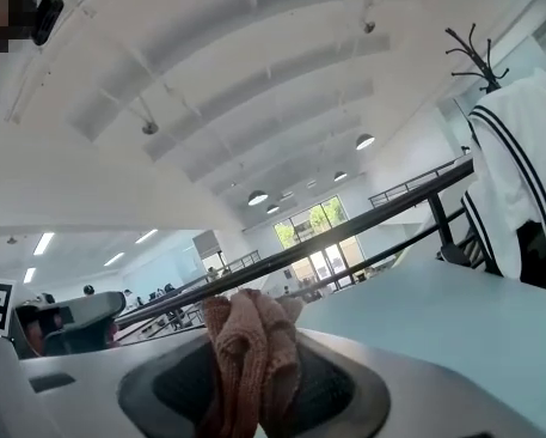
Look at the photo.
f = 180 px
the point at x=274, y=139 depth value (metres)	4.73
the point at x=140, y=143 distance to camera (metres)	2.82
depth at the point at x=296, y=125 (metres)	4.56
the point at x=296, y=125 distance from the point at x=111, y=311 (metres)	5.18
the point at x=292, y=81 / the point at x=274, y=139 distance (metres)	1.63
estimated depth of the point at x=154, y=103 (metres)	2.29
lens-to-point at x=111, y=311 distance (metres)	0.14
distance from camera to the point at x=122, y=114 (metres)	2.05
